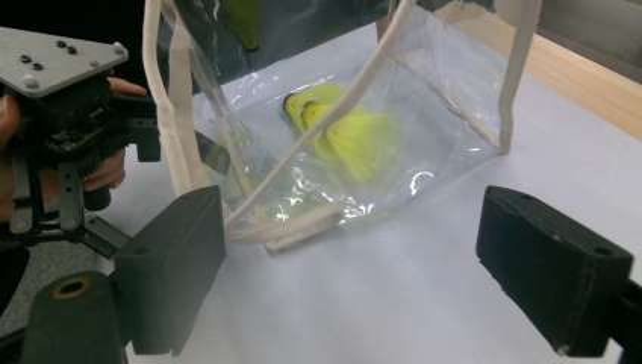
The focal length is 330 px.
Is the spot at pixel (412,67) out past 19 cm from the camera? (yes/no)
yes
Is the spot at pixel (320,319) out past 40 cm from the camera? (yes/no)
no
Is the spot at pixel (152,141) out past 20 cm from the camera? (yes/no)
yes
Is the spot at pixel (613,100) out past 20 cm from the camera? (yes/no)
yes
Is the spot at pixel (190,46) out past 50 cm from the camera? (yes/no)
no
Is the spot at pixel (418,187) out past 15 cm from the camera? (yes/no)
yes
